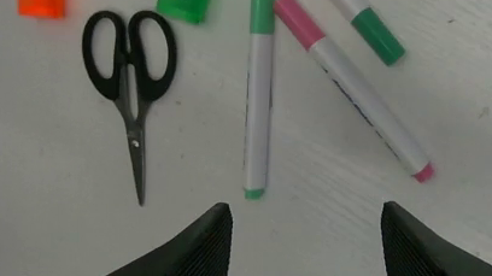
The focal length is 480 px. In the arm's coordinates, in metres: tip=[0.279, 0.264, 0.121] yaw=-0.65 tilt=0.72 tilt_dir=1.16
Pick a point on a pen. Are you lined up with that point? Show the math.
Pen: at (303, 27)
Going straight down, the gripper lands at: (352, 139)
Gap right in the image ≈ -0.025 m
Gap up in the image ≈ 0.060 m
Image right, in the arm's axes = (cos(yaw), sin(yaw)) = (cos(-0.65), sin(-0.65)) = (0.796, -0.605)
Image up, in the arm's axes = (-sin(yaw), cos(yaw)) = (0.605, 0.796)
Move = gap right × image right + gap up × image up = -0.025 × (0.796, -0.605) + 0.060 × (0.605, 0.796) = (0.016, 0.063) m
Goal = tip + move = (0.279, 0.264) + (0.016, 0.063) = (0.295, 0.327) m
Distance to move = √(0.016² + 0.063²) = 0.065 m
Lined up (within 0.02 m)? 0.065 ≥ 0.02, so no
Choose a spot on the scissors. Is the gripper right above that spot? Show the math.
Scissors: at (115, 87)
Going straight down, the gripper lands at: (352, 139)
Gap right in the image ≈ -0.139 m
Gap up in the image ≈ 0.027 m
Image right, in the arm's axes = (cos(yaw), sin(yaw)) = (cos(-0.65), sin(-0.65)) = (0.796, -0.605)
Image up, in the arm's axes = (-sin(yaw), cos(yaw)) = (0.605, 0.796)
Move = gap right × image right + gap up × image up = -0.139 × (0.796, -0.605) + 0.027 × (0.605, 0.796) = (-0.094, 0.106) m
Goal = tip + move = (0.279, 0.264) + (-0.094, 0.106) = (0.185, 0.370) m
Distance to move = √((-0.094)² + 0.106²) = 0.142 m
Lined up (within 0.02 m)? 0.142 ≥ 0.02, so no
